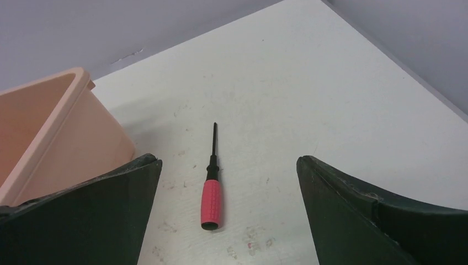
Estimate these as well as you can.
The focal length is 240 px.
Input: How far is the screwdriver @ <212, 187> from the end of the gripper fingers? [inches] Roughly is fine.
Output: Roughly 5 in.
